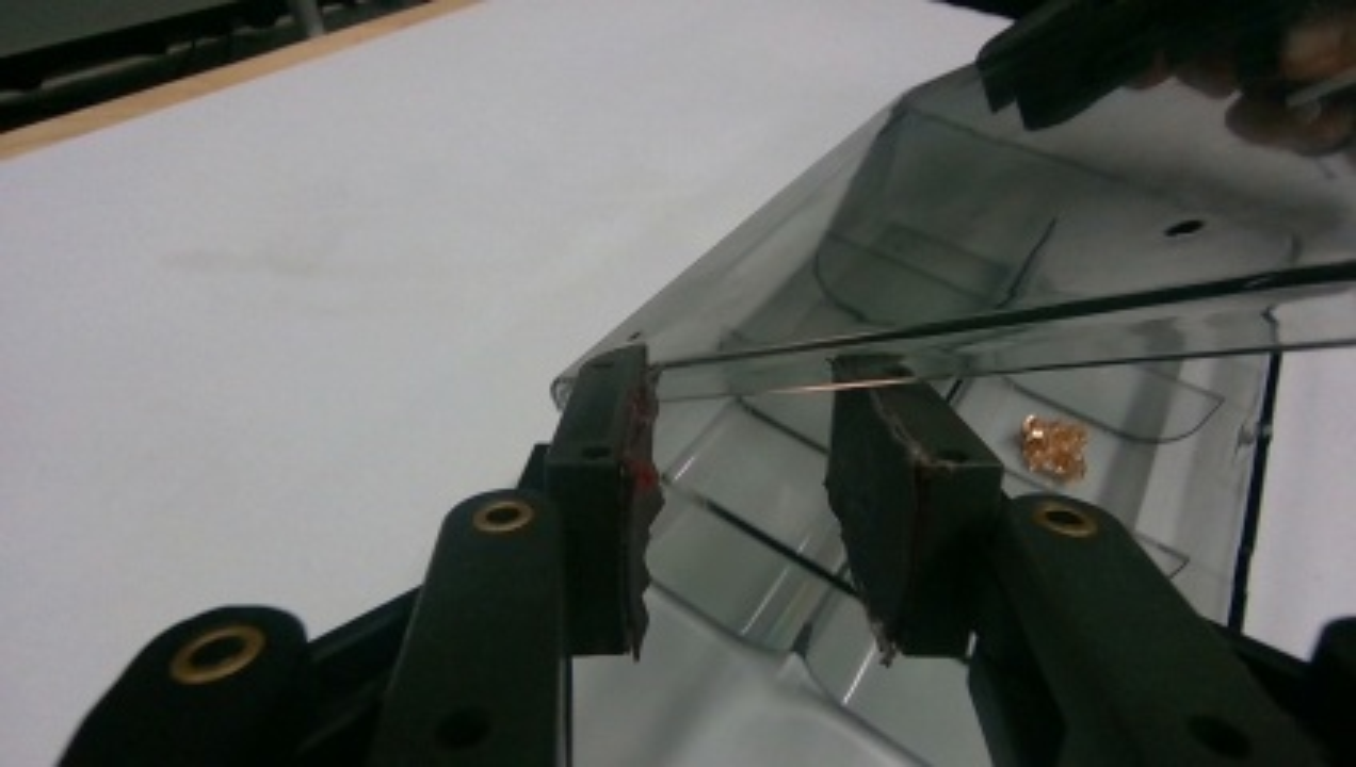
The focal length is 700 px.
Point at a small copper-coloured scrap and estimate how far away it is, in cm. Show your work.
Location: (1053, 439)
Endpoints: (1021, 449), (1082, 449)
Apparent span = 1082 - 1021 = 61 px
True span ≈ 1.7 cm
Depth = focal length * true span / apparent span = 700 * 1.7 / 61 = 19.5 cm
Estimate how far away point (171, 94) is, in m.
0.36
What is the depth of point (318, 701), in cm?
5.9
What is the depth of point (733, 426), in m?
0.20
